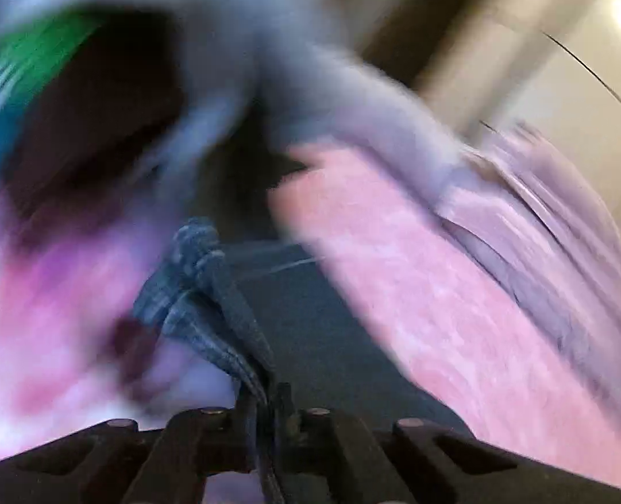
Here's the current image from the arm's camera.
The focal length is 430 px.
Along the camera's viewing axis, the surface at (526, 86) is 1781 mm out.
Along the camera's viewing axis, the surface at (361, 264) is 404 mm out.
Along the camera's viewing axis, the surface at (380, 312) is 352 mm out.
Along the camera's viewing axis, the surface at (435, 18) is 1991 mm out.
Along the camera's viewing axis, the surface at (346, 134) is 773 mm out.
Along the camera's viewing axis, the surface at (2, 271) is 155 mm out.
